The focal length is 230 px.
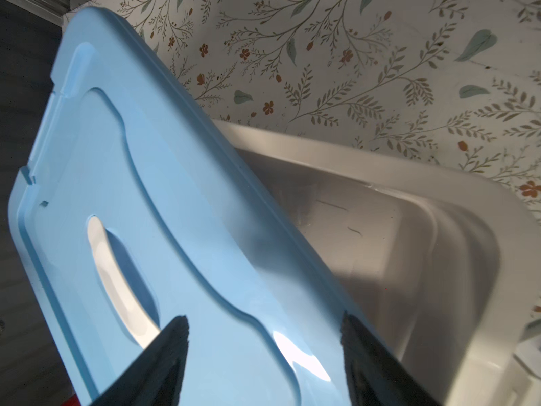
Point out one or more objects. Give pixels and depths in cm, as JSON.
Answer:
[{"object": "lid", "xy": [162, 210], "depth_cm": 13.8}]

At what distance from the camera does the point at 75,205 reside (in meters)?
0.180

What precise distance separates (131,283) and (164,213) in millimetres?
59

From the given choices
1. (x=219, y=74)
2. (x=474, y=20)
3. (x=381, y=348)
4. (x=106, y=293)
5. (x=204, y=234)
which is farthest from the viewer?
(x=219, y=74)

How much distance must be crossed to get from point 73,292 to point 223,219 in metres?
0.181

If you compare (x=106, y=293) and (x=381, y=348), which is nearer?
(x=381, y=348)

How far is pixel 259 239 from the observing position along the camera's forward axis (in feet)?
0.358

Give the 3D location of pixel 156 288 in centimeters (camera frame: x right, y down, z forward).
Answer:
(-7.4, 5.2, 14.8)

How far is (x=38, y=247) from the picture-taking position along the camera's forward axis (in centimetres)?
21.6

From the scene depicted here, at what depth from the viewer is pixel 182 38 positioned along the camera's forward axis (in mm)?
354

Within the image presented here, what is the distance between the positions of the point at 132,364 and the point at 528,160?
319mm

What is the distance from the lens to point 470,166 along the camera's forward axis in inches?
8.93

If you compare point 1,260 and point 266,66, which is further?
point 1,260

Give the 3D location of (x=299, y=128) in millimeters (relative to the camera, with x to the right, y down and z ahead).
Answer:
(37, -90, 292)

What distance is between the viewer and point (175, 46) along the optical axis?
362mm

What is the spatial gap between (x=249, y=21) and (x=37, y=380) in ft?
2.722

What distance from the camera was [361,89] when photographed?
0.850 ft

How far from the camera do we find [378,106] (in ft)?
0.833
